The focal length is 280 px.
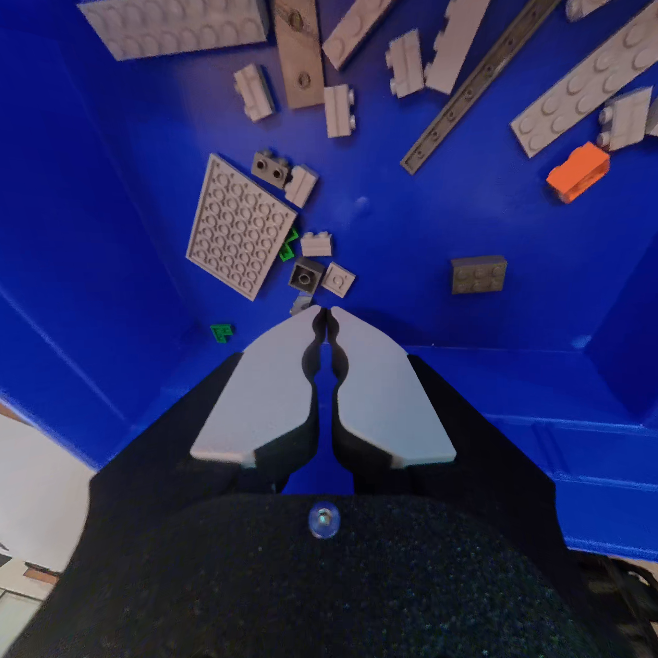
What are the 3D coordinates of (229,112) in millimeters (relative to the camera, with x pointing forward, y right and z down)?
(124, -45, -97)

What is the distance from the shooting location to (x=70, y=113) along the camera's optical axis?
0.13 meters

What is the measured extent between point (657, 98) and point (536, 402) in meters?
0.13

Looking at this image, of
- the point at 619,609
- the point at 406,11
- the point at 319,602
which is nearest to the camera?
the point at 319,602

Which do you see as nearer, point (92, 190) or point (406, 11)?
point (406, 11)

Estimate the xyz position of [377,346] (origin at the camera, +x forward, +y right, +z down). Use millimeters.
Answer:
(99, 17, 6)

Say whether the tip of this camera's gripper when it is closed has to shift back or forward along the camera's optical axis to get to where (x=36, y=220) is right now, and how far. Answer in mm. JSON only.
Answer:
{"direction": "back", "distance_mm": 26}

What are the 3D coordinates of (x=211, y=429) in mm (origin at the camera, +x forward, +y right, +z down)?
(68, -29, 25)

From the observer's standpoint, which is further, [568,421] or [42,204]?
[568,421]

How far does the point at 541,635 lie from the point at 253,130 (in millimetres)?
172

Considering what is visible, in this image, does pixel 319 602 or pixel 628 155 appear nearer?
pixel 319 602

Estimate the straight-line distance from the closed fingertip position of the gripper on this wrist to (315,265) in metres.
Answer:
0.03

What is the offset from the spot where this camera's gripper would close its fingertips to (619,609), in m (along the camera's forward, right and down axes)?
(0.831, 1.027, 1.000)

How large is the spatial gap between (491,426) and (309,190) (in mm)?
120

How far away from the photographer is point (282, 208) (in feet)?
0.46

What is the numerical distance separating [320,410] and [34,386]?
133 mm

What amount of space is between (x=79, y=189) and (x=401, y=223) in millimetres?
157

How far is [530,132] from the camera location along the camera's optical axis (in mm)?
108

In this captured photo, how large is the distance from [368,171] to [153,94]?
10.2cm

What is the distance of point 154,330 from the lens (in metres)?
0.18

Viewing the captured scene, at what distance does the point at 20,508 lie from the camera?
1.536 ft

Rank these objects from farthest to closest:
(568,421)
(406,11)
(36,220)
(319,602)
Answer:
(568,421) > (36,220) > (406,11) > (319,602)

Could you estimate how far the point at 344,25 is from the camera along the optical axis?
9.4cm

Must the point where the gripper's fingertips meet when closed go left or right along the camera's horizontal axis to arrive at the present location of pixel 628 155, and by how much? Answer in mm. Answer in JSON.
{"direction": "right", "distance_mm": 121}

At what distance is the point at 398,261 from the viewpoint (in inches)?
6.04

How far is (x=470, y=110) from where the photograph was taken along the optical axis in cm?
11.0

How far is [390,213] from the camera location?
0.14 meters
